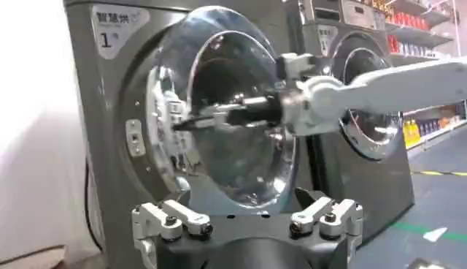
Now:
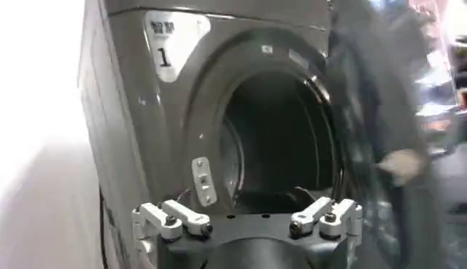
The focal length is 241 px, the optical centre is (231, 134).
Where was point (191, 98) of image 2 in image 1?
[127, 73]
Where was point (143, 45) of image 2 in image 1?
[90, 31]
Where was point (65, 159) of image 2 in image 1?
[59, 128]
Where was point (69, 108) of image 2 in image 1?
[65, 83]
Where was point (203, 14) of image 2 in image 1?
[144, 7]
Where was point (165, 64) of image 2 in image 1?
[106, 45]
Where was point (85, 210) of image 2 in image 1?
[75, 173]
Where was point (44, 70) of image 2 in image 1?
[44, 48]
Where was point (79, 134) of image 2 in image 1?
[72, 107]
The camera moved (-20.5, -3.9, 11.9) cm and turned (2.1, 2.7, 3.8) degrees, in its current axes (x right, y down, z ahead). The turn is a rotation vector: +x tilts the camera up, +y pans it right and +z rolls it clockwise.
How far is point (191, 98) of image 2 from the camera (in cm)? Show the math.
Match in image 1: (127, 73)
Lens distortion: small
Corrected for the turn = (127, 73) rotated by (-2.1, -2.7, -3.8) degrees = (111, 89)
Parallax in x = 111 − 191 = -80 px
Pixels from centre = 111 − 231 = -120 px
Depth = (focal length × move right − pixels from centre × move ahead) / parallax = (241 × (-20.5) − (-120) × 11.9) / (-80) = (-4940.5 − (-1428)) / (-80) = -3512.5 / (-80) = 43.9 cm
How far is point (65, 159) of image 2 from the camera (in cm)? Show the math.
Match in image 1: (59, 128)
Lens distortion: small
Corrected for the turn = (59, 128) rotated by (-2.1, -2.7, -3.8) degrees = (41, 149)
Parallax in x = 41 − 65 = -24 px
Pixels from centre = 41 − 231 = -190 px
Depth = (focal length × move right − pixels from centre × move ahead) / parallax = (241 × (-20.5) − (-190) × 11.9) / (-24) = (-4940.5 − (-2261)) / (-24) = -2679.5 / (-24) = 111.6 cm
